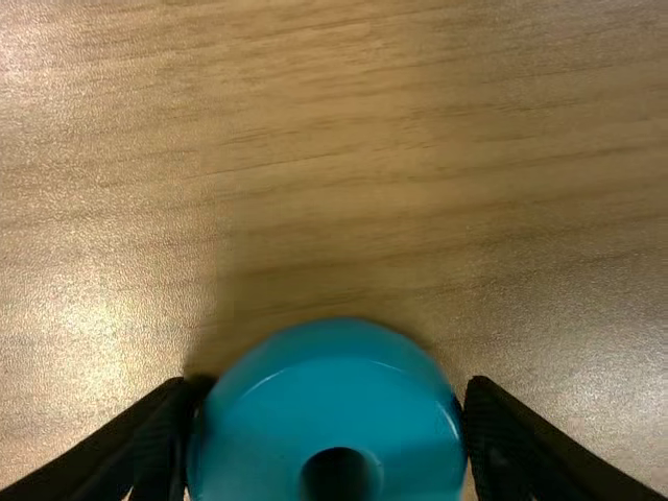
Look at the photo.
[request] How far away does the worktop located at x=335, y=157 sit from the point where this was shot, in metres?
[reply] approx. 0.092 metres
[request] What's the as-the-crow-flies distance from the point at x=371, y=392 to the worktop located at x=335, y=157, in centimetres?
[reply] approx. 5.1 centimetres
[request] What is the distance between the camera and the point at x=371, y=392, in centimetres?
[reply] approx. 8.1 centimetres
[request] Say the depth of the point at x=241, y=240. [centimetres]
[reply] approx. 9.3 centimetres
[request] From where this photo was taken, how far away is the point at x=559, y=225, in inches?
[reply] approx. 3.9 inches
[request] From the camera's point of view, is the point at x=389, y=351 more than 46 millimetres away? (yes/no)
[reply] yes
